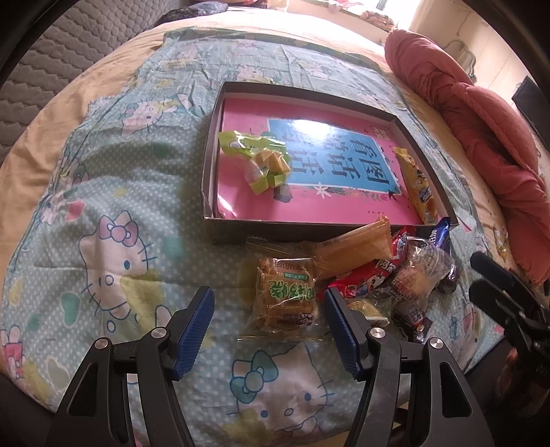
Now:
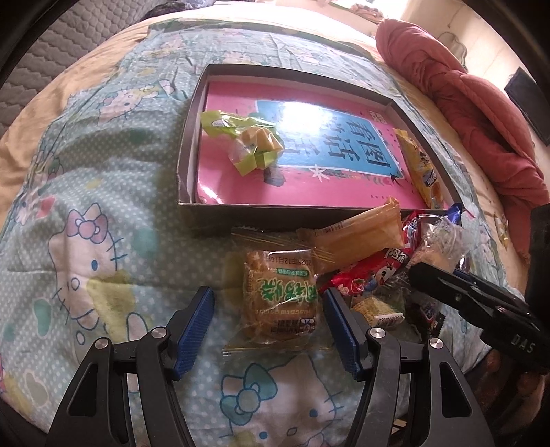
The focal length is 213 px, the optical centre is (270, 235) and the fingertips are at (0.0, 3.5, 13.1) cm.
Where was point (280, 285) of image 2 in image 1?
[285, 286]
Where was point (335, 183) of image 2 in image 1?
[336, 200]
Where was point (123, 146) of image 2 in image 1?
[147, 158]
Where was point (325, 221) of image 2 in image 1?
[324, 236]
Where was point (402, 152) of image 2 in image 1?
[400, 169]
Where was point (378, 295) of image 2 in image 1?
[369, 299]
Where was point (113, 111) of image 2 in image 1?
[135, 124]
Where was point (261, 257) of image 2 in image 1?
[271, 263]
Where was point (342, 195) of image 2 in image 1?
[341, 211]
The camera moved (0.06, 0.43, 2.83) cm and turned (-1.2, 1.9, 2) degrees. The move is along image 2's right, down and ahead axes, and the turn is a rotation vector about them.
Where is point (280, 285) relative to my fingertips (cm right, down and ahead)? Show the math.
In image 1: (285, 286)
Lens distortion: small
Corrected for the turn = (285, 286) rotated by (1.2, -1.9, -2) degrees = (280, 281)
Parallax in y = 281 - 285 = -4 px, too small to triangulate
Depth by eye ≈ 10.5 cm
Right of the camera = (x - centre x) · depth / focal length = (280 - 270) · 10.5 / 213 = 0.5 cm
Down from the camera = (y - centre y) · depth / focal length = (285 - 235) · 10.5 / 213 = 2.5 cm
Offset = (right, down, depth) - fingertips = (0.5, 2.5, 10.5) - (0.0, 3.5, 13.1) = (0.5, -1.0, -2.6) cm
If I closed now, would that point be between the fingertips? maybe
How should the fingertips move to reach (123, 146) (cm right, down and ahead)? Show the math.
In image 1: (147, 158)
Lens distortion: too large to triangulate
Depth by eye ≈ 15.3 cm
Right of the camera ≈ -13.9 cm
Down from the camera ≈ -8.5 cm
Offset = (right, down, depth) - fingertips = (-13.9, -8.5, 15.3) - (0.0, 3.5, 13.1) = (-13.9, -12.0, 2.2) cm
If I closed now, would that point be between the fingertips? no
